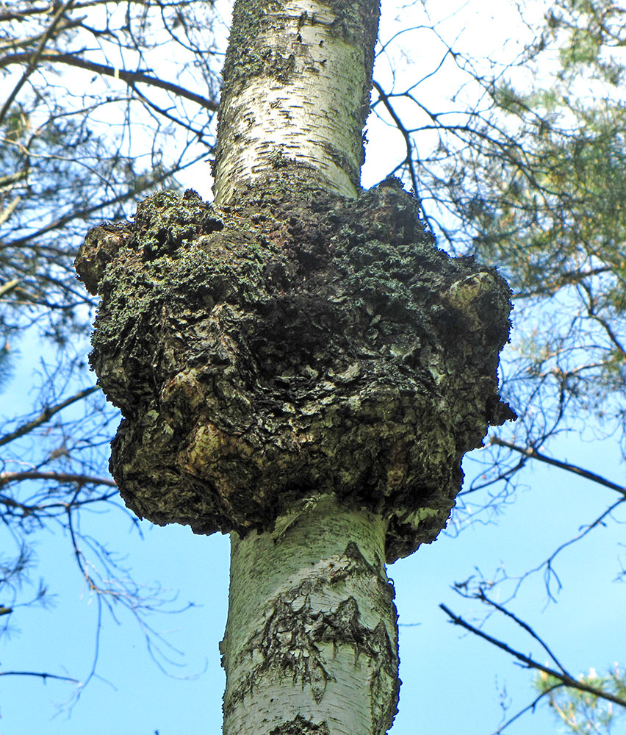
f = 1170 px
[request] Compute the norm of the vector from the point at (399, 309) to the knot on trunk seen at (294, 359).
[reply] 0.16 m
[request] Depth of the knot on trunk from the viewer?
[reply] 1.50 m
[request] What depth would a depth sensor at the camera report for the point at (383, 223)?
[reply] 1.61 m
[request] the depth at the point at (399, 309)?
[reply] 1.53 m
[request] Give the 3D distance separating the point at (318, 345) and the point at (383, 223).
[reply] 0.22 m
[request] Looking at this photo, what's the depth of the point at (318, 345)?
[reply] 1.50 m
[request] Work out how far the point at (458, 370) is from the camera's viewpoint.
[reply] 1.53 m
